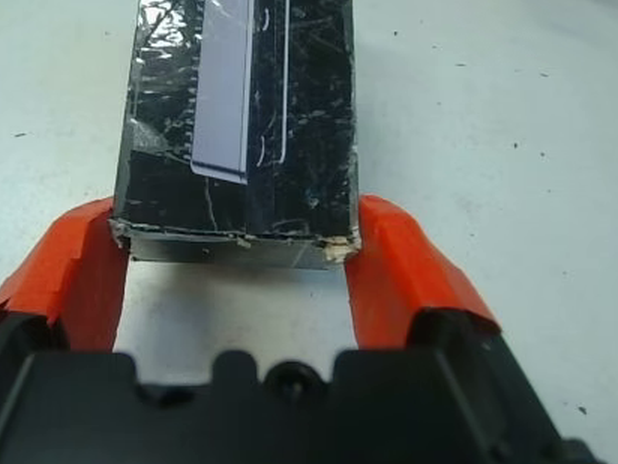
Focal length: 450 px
depth of the lid at [240, 71] (cm): 11.3
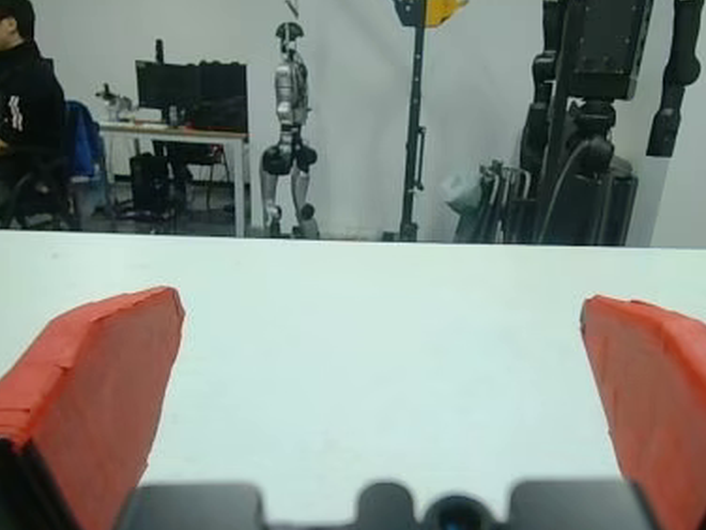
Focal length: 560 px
depth of the surface at [269, 399] (cm): 29.9
